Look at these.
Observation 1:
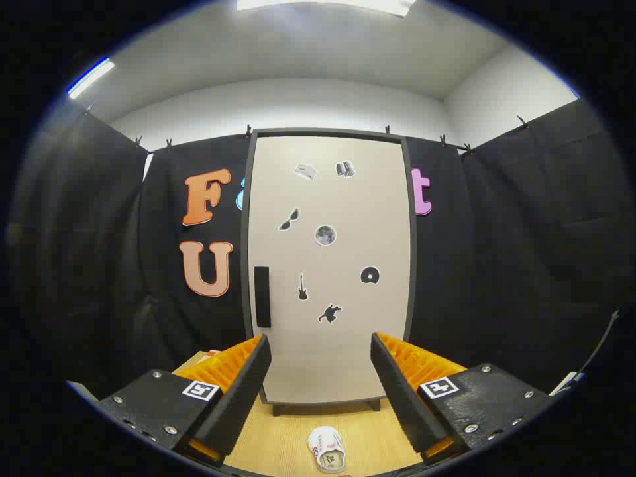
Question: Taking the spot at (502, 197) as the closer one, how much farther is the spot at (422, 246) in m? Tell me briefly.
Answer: 0.344 meters, approximately.

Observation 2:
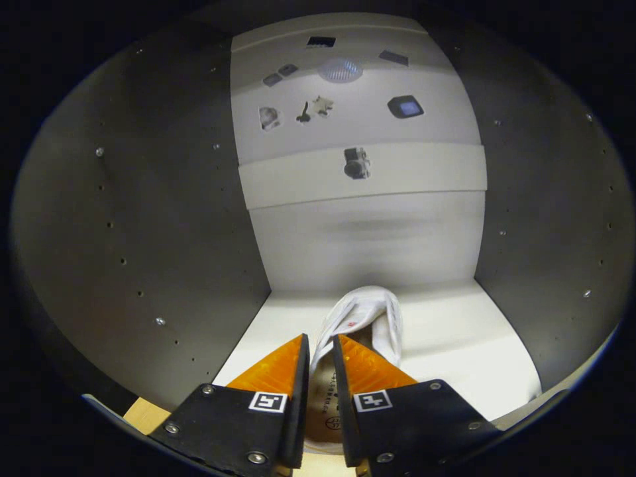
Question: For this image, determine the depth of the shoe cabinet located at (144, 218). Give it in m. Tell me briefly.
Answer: I'd say 0.135 meters.

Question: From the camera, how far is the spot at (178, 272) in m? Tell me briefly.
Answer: It's about 0.167 meters away.

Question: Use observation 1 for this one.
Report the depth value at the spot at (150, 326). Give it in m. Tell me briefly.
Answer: Somewhere near 0.840 meters.

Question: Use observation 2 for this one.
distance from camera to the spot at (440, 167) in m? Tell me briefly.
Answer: About 0.232 meters from the camera.

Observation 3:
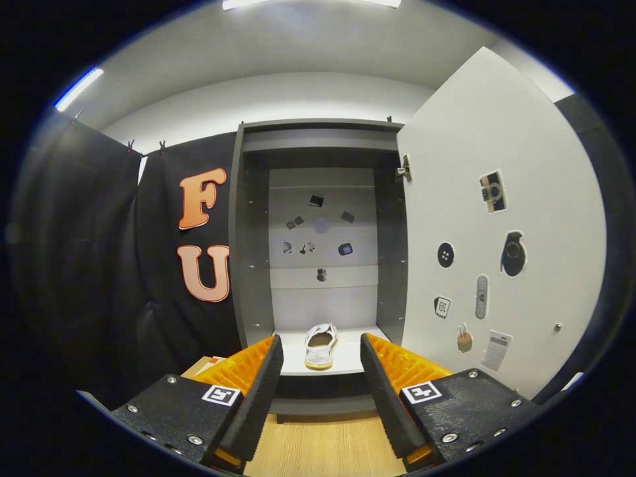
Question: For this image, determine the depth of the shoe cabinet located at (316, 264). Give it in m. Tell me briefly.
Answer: About 0.665 meters.

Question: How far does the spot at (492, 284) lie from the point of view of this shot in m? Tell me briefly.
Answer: Roughly 0.176 meters from the viewpoint.

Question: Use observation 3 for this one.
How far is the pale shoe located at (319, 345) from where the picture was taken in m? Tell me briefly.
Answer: Somewhere near 0.426 meters.

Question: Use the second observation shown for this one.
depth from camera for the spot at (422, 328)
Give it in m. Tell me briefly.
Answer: Roughly 0.214 meters.

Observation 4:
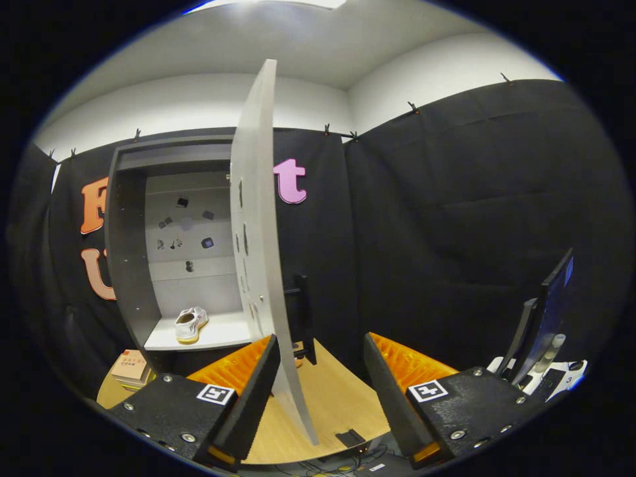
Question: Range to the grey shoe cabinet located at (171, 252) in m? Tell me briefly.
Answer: It's 0.648 meters away.

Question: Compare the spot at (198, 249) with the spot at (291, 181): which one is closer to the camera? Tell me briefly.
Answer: That would be the spot at (198, 249).

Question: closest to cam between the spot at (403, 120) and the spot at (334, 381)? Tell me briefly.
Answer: Should be the spot at (334, 381).

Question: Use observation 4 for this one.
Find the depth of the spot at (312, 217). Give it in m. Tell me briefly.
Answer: Maybe 1.045 meters.

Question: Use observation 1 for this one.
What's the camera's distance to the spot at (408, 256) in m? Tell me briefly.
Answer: About 0.445 meters.

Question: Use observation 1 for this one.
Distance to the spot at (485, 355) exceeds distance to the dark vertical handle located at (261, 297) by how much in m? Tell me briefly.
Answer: by 0.226 meters

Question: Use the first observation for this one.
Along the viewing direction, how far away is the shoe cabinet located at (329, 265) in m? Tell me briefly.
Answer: I'd estimate 0.429 meters.

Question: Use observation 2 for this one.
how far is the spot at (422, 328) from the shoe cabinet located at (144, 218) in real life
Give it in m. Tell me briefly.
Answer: Best guess: 0.308 meters.

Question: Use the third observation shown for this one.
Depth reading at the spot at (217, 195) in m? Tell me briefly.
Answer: Somewhere near 0.804 meters.

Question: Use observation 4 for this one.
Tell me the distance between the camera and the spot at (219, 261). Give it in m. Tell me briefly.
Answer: Somewhere near 0.728 meters.

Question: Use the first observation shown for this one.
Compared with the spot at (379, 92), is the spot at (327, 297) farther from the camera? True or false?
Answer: false

